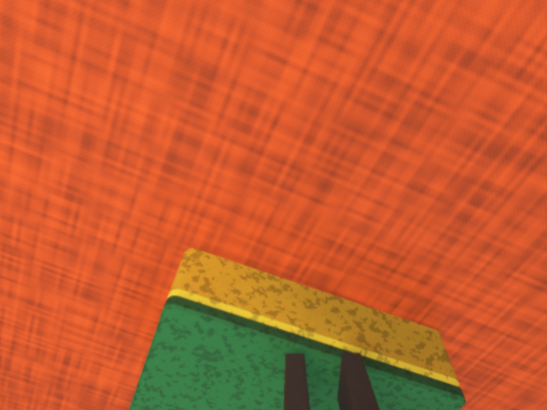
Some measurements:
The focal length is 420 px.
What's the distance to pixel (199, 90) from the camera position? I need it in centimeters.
Approximately 13.0 cm

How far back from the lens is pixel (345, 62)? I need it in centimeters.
Approximately 12.4 cm

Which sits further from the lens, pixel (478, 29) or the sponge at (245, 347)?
The sponge at (245, 347)

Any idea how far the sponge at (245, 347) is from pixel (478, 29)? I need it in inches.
Approximately 4.7 in

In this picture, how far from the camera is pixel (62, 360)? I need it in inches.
Approximately 7.8 in

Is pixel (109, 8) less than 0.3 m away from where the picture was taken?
Yes

